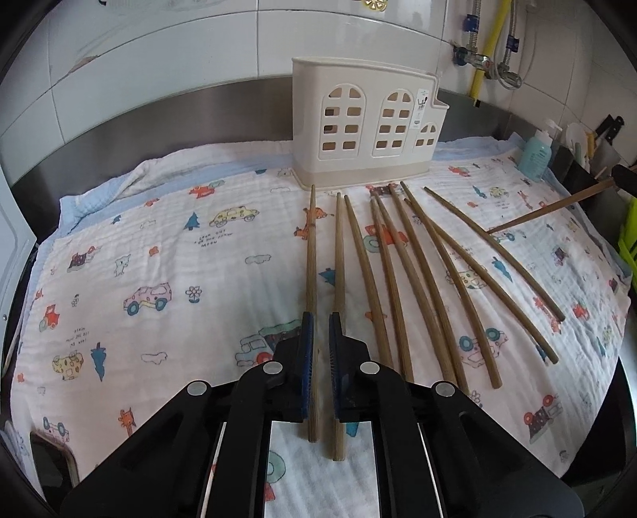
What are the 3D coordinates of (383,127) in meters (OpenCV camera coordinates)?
(0.066, -0.138, 0.228)

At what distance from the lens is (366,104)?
20.2cm

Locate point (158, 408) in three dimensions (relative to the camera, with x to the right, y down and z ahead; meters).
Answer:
(-0.104, 0.096, 0.109)

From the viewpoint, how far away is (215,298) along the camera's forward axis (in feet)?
0.552

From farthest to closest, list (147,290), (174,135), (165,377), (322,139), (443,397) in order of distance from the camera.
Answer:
(174,135), (322,139), (147,290), (165,377), (443,397)

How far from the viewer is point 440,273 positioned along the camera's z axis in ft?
0.637

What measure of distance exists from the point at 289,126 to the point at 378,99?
16.0 centimetres

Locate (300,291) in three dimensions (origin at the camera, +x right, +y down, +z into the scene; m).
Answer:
(-0.015, 0.024, 0.177)

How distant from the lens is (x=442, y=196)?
27.8cm

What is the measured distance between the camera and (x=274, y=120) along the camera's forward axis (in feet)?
0.991

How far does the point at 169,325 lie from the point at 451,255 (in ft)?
0.811

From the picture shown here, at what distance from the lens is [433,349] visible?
150mm

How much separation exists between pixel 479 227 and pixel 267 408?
271 millimetres

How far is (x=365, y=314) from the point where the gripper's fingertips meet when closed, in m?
0.049

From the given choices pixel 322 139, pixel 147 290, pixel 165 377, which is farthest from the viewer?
pixel 322 139

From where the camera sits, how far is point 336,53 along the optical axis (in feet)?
0.895

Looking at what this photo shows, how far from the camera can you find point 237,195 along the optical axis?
0.252m

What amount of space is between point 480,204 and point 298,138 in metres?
0.248

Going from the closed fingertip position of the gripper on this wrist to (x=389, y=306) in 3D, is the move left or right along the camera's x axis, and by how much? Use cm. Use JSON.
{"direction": "right", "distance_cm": 5.1}

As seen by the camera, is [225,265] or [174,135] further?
[174,135]

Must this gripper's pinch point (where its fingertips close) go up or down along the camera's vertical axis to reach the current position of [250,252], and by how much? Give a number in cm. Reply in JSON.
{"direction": "up", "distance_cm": 3.9}

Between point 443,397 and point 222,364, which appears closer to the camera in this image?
point 443,397

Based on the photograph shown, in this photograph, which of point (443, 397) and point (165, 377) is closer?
point (443, 397)

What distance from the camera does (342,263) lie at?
193 mm

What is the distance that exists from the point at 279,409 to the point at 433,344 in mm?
127

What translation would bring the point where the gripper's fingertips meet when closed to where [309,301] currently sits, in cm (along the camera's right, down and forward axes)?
(-0.8, -0.4, 4.1)

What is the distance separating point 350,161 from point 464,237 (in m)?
0.147
